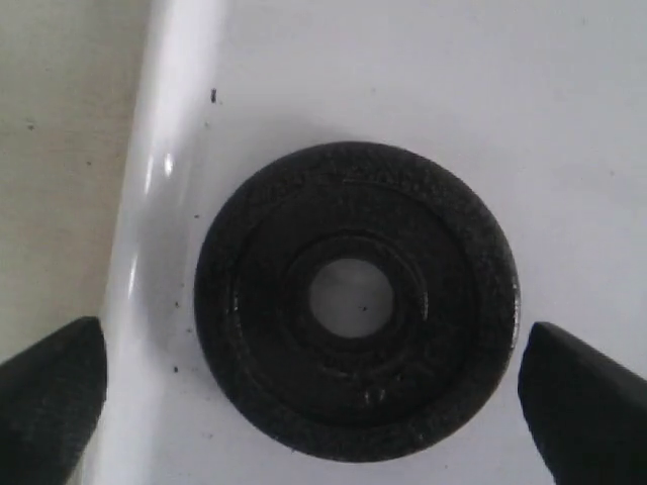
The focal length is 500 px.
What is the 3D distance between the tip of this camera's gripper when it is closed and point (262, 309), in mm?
27

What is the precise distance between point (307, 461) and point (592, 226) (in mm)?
113

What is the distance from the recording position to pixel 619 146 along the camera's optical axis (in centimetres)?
14.8

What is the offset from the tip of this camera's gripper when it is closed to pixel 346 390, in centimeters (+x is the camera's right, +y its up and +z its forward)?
(0.7, -1.5, 1.8)

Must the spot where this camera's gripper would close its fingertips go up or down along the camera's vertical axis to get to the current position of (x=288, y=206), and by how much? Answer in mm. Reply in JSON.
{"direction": "up", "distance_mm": 36}

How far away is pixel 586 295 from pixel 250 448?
115mm

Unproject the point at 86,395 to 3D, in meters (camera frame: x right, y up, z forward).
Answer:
(-0.050, -0.037, 0.106)

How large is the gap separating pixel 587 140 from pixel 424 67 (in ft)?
0.174

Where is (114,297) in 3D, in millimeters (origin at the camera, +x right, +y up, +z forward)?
(-63, -23, 153)

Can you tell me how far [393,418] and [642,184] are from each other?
99 millimetres

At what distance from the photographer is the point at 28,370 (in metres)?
0.089

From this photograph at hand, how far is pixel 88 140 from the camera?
0.546ft

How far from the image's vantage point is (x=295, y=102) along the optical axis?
0.156m

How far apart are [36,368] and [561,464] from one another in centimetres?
10.4

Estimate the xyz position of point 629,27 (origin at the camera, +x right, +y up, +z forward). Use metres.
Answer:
(0.090, 0.056, 0.147)

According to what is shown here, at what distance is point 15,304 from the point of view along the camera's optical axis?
0.561ft

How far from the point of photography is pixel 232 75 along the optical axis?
156 millimetres

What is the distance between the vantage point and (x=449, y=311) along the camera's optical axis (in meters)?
0.135

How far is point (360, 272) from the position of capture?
0.151m

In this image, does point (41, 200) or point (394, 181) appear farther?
point (41, 200)

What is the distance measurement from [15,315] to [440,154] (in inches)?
5.95

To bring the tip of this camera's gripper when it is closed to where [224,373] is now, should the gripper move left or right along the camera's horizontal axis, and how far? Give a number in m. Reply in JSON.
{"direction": "left", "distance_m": 0.027}

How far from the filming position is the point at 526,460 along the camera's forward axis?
15.3cm
